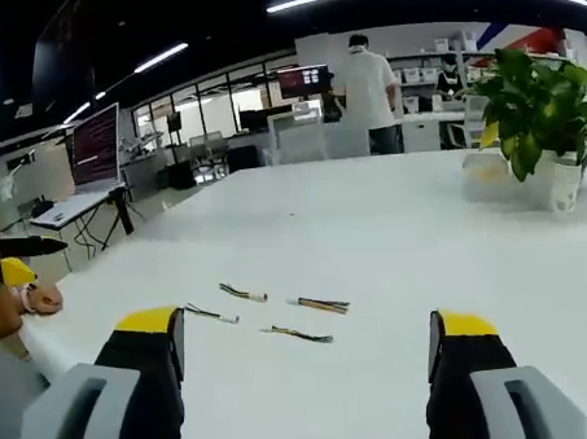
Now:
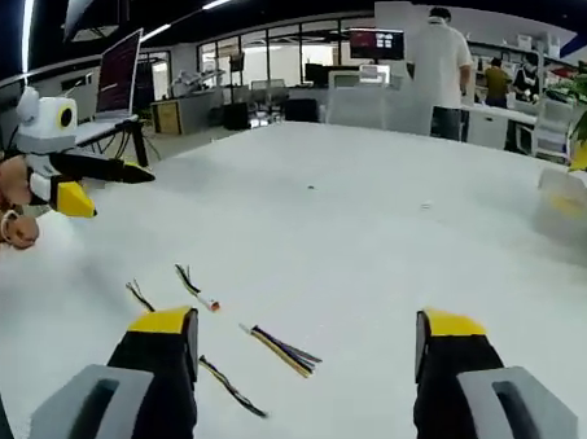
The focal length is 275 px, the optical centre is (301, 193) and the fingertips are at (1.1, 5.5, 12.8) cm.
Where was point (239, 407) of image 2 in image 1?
[305, 343]
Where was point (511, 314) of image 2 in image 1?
[466, 263]
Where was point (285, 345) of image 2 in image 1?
[321, 302]
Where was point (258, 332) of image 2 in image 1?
[303, 300]
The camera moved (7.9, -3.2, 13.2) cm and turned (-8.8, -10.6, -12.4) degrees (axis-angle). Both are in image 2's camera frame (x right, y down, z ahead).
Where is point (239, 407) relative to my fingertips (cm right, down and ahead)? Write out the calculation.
Match in image 1: (305, 343)
Lens distortion: too large to triangulate
Depth ≈ 15.3 cm
Right of the camera ≈ -4.6 cm
Down from the camera ≈ 15.8 cm
From the fingertips = (right, down, depth) - fingertips = (-4.6, 15.8, 15.3) - (1.1, 5.5, 12.8) = (-5.7, 10.3, 2.5) cm
Would the fingertips close on that exact spot? no
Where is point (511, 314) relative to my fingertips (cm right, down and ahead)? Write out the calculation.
Match in image 1: (466, 263)
Lens distortion: too large to triangulate
Depth ≈ 20.2 cm
Right of the camera ≈ 21.8 cm
Down from the camera ≈ 12.6 cm
From the fingertips = (right, down, depth) - fingertips = (21.8, 12.6, 20.2) - (1.1, 5.5, 12.8) = (20.7, 7.1, 7.4) cm
Would the fingertips close on that exact spot? no
